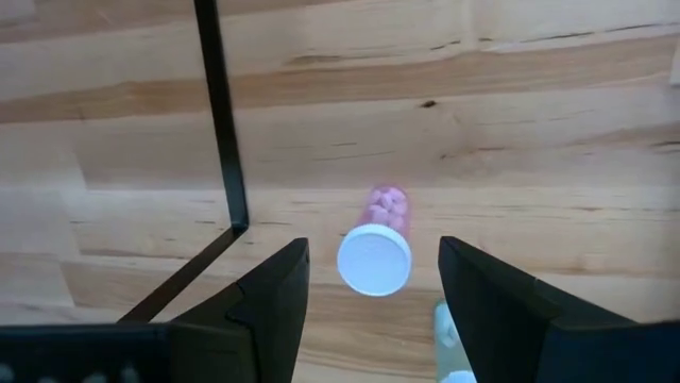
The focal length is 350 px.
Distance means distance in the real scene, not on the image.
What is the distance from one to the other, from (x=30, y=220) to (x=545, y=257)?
0.331 metres

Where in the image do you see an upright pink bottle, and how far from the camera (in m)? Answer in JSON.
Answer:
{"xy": [374, 252], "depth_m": 0.123}

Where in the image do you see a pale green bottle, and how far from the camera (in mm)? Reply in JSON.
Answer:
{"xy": [449, 339], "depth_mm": 172}

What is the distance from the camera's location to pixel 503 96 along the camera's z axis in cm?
15.5

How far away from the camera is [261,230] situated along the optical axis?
207 mm

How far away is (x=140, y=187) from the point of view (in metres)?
0.213

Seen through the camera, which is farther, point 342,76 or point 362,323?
point 362,323

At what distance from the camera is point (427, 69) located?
158mm

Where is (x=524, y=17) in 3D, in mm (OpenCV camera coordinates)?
(74, -74, 144)

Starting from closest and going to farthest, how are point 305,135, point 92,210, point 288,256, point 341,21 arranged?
point 288,256 < point 341,21 < point 305,135 < point 92,210

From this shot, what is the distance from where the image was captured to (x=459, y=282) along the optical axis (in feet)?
0.295

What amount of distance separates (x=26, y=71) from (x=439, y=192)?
251mm

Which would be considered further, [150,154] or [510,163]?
[150,154]

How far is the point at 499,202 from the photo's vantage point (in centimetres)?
17.1

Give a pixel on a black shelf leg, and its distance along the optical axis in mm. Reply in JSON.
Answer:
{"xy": [222, 138], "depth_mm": 188}

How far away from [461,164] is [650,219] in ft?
0.296

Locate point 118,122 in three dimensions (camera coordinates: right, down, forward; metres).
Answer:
(-0.134, -0.041, 0.200)

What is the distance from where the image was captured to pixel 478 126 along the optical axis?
16.1 cm

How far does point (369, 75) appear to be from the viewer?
0.536 ft

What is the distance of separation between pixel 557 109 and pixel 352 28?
0.326 feet
